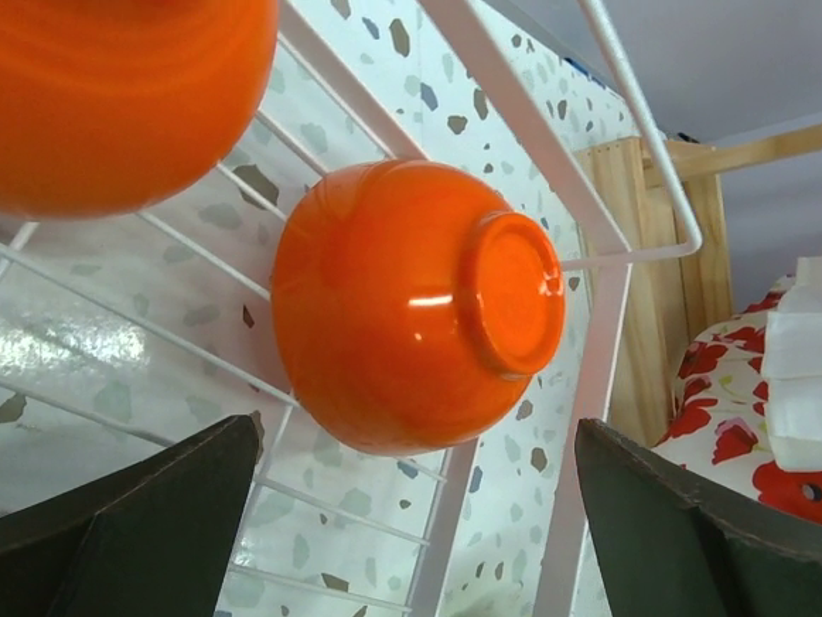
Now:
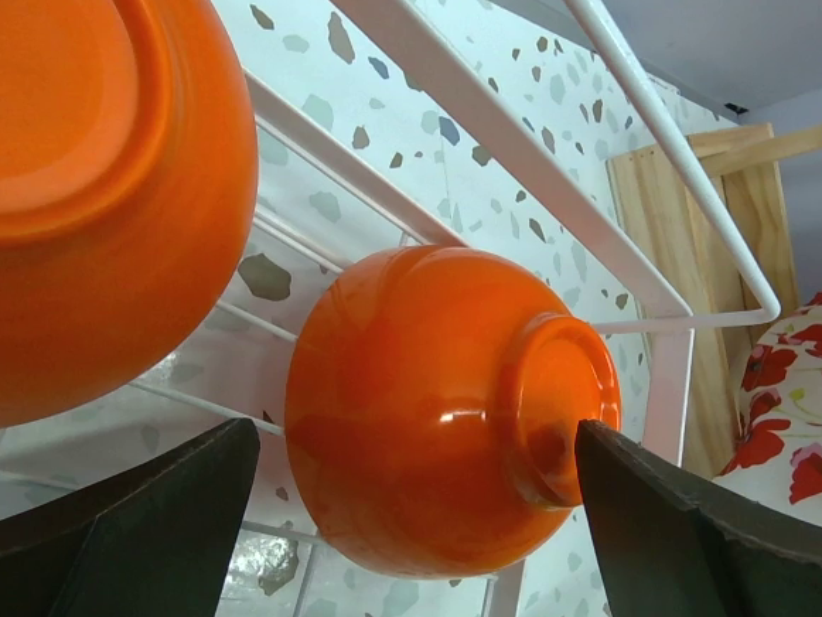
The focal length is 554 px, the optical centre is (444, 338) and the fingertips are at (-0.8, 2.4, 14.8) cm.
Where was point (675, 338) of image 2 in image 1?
[614, 273]
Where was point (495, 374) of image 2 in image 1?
[456, 260]
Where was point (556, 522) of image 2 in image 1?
[511, 395]
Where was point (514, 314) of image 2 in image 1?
[470, 212]
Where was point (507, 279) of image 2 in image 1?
[464, 185]
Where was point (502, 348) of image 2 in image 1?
[461, 239]
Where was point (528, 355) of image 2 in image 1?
[484, 245]
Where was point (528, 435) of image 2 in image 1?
[485, 313]
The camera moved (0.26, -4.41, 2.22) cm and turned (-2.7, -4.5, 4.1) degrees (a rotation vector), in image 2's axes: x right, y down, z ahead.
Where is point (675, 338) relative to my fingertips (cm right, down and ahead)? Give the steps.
In image 1: (614, 273)
Lens distortion: small
With the camera's turn undone = (614, 273) rotated by (2.7, 4.5, -4.1) degrees = (658, 230)
Parallax in y = 230 - 338 = -108 px
Pixels from centre = 230 - 338 = -108 px
Depth = (focal length * move down - pixels from centre * move ahead) / parallax = (554 * (-4.41) - (-108) * 2.22) / (-108) = (-2443.14 - (-239.76)) / (-108) = -2203.38 / (-108) = 20.4 cm
Right of the camera = (x - centre x) * depth / focal length = (675 - 444) * 20.4 / 554 = 8.5 cm
Down from the camera = (y - centre y) * depth / focal length = (338 - 338) * 20.4 / 554 = 0.0 cm
Offset = (right, down, depth) - fingertips = (8.5, 0.0, 20.4) - (-0.8, 2.4, 14.8) = (9.3, -2.4, 5.6) cm
Between the fingers? no
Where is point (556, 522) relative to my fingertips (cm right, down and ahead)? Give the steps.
In image 1: (511, 395)
Lens distortion: small
With the camera's turn undone = (511, 395) rotated by (2.7, 4.5, -4.1) degrees = (558, 363)
Parallax in y = 363 - 522 = -159 px
Pixels from centre = 363 - 338 = 25 px
Depth = (focal length * move down - pixels from centre * move ahead) / parallax = (554 * (-4.41) - 25 * 2.22) / (-159) = (-2443.14 - 55.5) / (-159) = -2498.64 / (-159) = 15.7 cm
Right of the camera = (x - centre x) * depth / focal length = (556 - 444) * 15.7 / 554 = 3.2 cm
Down from the camera = (y - centre y) * depth / focal length = (522 - 338) * 15.7 / 554 = 5.2 cm
Offset = (right, down, depth) - fingertips = (3.2, 5.2, 15.7) - (-0.8, 2.4, 14.8) = (4.0, 2.8, 0.9) cm
Between the fingers? no
